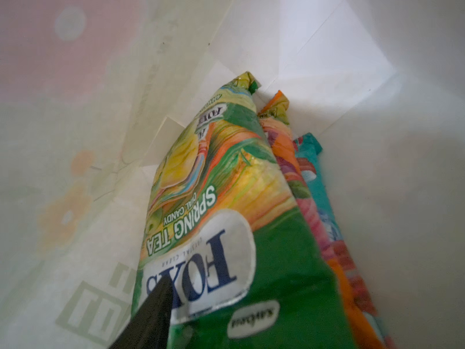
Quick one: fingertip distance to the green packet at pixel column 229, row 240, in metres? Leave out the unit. 0.026
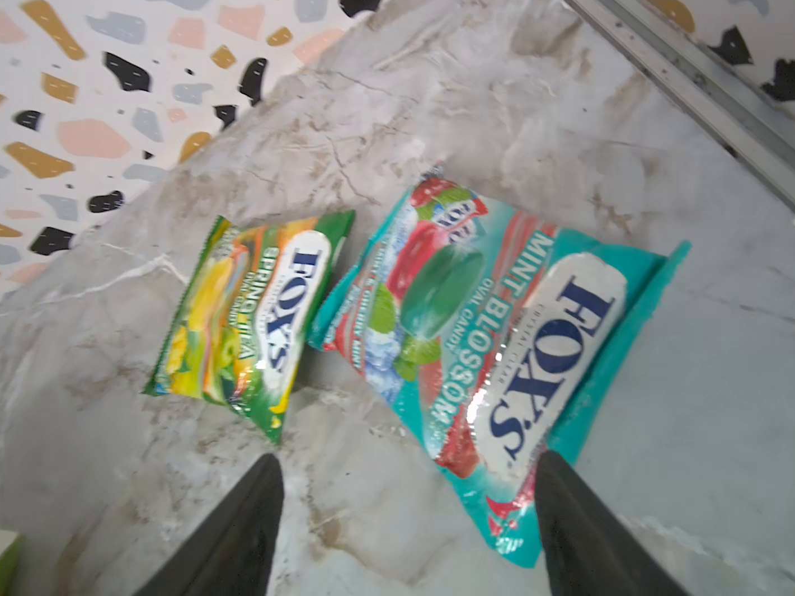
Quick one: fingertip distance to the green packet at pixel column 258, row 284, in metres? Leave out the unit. 0.182
